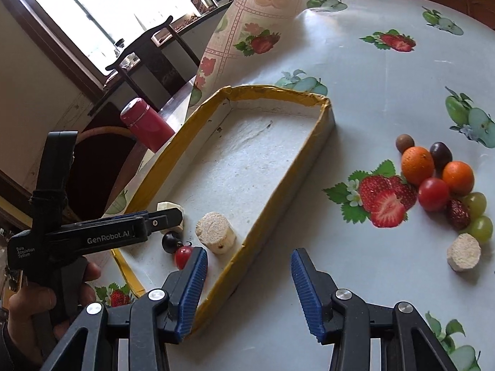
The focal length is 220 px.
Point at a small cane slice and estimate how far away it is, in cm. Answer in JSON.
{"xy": [214, 231], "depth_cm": 20.9}
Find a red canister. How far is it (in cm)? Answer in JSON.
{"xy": [146, 125], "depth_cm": 41.0}
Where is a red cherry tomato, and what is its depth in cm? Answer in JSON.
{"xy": [433, 191], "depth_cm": 13.7}
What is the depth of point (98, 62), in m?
0.949
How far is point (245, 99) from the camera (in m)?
0.314
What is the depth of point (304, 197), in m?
0.221
